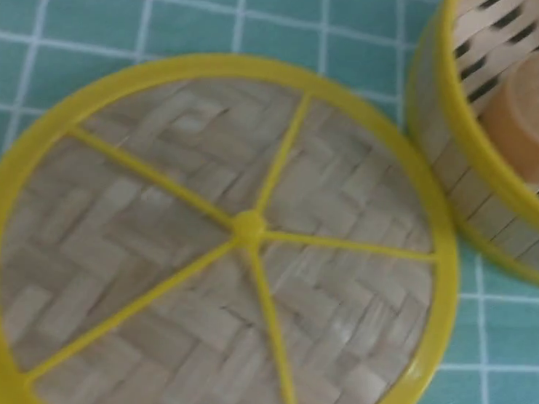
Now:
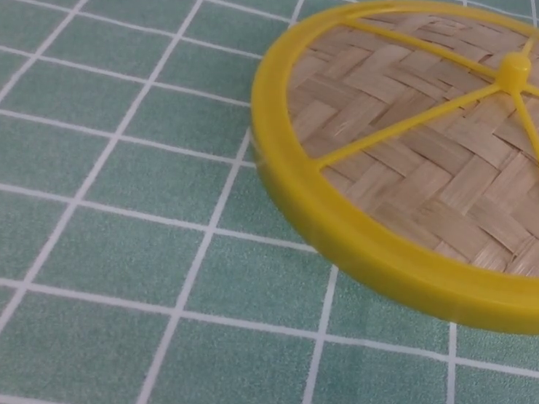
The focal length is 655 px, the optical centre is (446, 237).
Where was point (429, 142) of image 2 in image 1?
[151, 329]
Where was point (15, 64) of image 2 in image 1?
out of view
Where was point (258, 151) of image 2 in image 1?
out of view
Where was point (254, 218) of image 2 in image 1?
out of view
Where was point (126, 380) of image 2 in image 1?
out of view
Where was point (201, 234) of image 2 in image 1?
out of view
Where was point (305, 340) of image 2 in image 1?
out of view
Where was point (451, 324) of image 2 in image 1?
out of view
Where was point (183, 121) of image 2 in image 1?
out of view
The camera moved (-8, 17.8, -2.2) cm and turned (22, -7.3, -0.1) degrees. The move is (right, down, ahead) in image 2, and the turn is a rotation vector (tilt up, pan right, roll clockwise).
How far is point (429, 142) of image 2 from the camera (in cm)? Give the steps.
In image 1: (151, 329)
Lens distortion: small
With the camera's turn undone = (151, 329) rotated by (-22, 7.3, 0.1) degrees = (214, 602)
Disparity in y = 602 - 142 = 460 px
Pixels from centre = 602 - 237 = 365 px
Depth = (focal length · move down - pixels from centre · move ahead) / disparity = (655 · 17.8 - 365 · (-2.2)) / 460 = (11659 - (-803)) / 460 = 12462 / 460 = 27.1 cm
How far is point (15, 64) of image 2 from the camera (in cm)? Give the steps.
In image 1: out of view, so can't triangulate
Depth by eye ≈ 27.2 cm
